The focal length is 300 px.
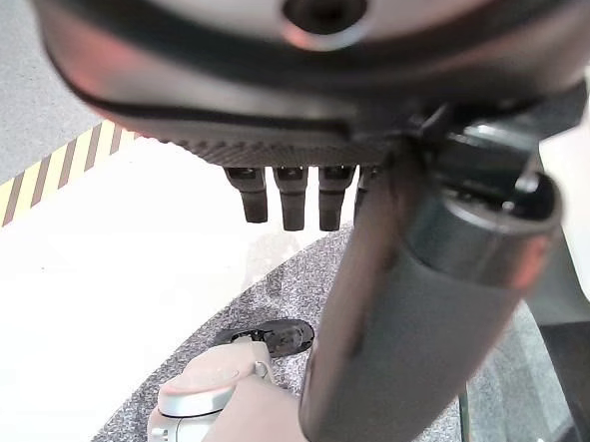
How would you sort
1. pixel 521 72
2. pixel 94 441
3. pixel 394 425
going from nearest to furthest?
1. pixel 521 72
2. pixel 394 425
3. pixel 94 441

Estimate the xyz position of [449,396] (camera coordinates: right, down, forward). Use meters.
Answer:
(0.040, 0.045, 0.073)

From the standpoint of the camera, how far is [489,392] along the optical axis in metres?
0.593

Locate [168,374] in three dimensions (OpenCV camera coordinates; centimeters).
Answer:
(-24.2, 29.6, 58.5)

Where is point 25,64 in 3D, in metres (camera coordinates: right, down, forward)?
(-0.623, -0.362, 0.759)

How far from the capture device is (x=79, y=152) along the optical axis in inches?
27.96

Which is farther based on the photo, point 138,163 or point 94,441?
point 138,163

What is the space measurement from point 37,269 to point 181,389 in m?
0.556

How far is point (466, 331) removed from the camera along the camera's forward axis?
61 mm

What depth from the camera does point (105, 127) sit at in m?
0.733

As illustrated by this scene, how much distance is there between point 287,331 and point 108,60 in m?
0.586

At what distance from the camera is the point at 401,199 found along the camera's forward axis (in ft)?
0.194

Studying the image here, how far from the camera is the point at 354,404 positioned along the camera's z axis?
82mm

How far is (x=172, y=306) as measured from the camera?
621mm

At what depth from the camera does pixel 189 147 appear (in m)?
0.076

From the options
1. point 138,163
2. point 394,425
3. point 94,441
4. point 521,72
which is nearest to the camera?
point 521,72

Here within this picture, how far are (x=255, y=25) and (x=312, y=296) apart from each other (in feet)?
2.049

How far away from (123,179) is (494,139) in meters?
0.762

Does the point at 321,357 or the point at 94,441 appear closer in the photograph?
the point at 321,357

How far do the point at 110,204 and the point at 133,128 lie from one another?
0.700 m

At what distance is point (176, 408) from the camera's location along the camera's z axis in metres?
0.243

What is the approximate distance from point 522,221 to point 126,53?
82 millimetres

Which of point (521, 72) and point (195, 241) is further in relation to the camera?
point (195, 241)
